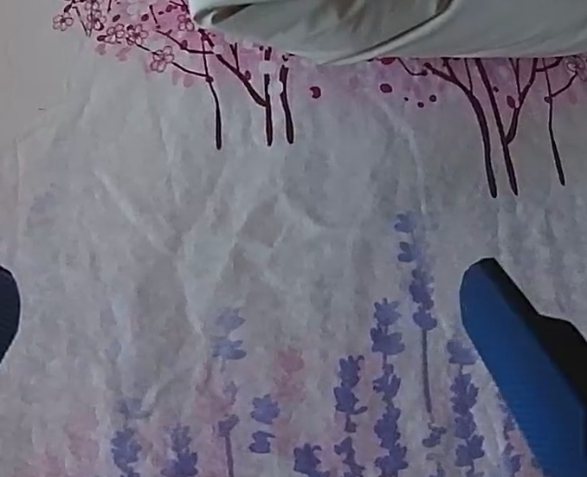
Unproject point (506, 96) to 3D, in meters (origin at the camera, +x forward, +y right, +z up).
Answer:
(0.172, 0.076, 0.047)

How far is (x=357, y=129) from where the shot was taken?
165 mm

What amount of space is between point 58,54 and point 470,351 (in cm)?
17.4

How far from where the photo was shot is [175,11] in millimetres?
183

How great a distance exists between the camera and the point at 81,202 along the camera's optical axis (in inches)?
6.15

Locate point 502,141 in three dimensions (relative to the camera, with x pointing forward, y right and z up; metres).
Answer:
(0.166, 0.070, 0.029)

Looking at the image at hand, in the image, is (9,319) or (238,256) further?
(238,256)

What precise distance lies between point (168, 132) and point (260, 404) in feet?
0.29

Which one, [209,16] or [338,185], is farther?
[338,185]

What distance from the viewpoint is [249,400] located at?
13.8cm

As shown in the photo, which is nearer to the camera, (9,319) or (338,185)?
(9,319)

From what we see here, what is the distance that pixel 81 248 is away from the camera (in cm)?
15.1

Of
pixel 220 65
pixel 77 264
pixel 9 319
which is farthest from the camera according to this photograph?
pixel 220 65

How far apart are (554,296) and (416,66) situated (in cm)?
9.1

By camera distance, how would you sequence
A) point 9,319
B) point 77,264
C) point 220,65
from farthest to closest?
1. point 220,65
2. point 77,264
3. point 9,319

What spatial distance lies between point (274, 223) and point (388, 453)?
0.07 m

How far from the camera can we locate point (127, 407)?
0.14 meters

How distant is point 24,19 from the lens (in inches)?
7.15

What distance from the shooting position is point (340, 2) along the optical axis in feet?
0.36

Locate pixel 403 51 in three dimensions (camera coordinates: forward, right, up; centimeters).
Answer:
(13.6, 3.1, 5.0)

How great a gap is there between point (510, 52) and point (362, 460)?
0.415 feet

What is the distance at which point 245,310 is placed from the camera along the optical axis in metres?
0.15
